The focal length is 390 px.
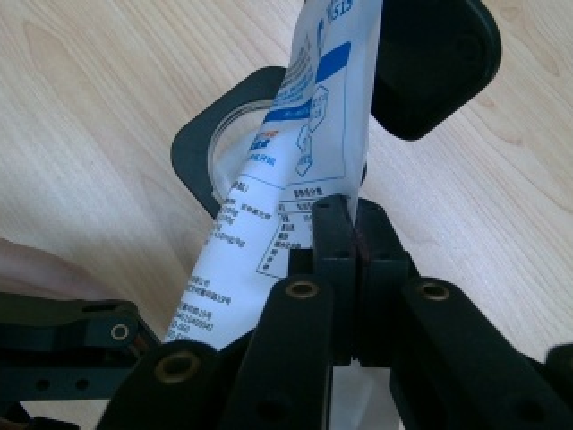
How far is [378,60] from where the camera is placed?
152 mm

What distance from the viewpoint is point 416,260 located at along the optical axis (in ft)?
0.846

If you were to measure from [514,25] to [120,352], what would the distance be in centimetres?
32.2

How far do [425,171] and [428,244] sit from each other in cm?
5.1

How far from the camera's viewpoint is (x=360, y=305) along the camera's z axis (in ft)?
0.265

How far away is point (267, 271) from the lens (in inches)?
5.70

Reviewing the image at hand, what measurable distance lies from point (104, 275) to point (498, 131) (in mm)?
283

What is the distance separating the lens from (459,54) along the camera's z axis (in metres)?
0.122

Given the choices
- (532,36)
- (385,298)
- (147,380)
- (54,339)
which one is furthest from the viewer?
(532,36)

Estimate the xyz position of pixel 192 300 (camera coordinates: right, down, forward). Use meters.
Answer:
(-0.034, 0.031, 0.145)

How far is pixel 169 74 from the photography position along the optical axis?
265 mm

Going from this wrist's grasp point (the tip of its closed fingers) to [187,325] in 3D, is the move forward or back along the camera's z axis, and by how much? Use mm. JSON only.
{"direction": "forward", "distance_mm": 32}

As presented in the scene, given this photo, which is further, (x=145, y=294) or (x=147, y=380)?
(x=145, y=294)

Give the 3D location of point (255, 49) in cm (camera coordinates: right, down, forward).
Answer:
(-2.1, -11.3, 26.8)

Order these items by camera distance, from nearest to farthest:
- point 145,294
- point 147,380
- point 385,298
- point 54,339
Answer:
point 147,380 < point 385,298 < point 54,339 < point 145,294

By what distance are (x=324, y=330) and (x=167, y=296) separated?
0.209m

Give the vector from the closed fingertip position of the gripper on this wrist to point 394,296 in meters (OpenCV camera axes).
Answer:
(0.006, 0.010, -0.034)

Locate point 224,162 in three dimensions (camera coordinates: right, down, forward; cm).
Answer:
(-2.9, -2.5, 18.5)

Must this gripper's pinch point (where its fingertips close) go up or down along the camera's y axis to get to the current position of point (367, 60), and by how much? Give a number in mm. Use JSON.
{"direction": "up", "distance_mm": 41}

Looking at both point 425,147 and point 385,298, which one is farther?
point 425,147

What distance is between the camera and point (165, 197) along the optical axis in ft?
0.845

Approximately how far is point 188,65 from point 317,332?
0.246 metres

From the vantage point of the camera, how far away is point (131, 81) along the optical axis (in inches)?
10.37

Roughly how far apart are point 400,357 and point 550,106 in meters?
0.280

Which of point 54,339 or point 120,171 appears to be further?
point 120,171

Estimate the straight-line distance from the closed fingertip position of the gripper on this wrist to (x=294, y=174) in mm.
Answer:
34

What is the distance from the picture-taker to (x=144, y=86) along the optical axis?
263mm
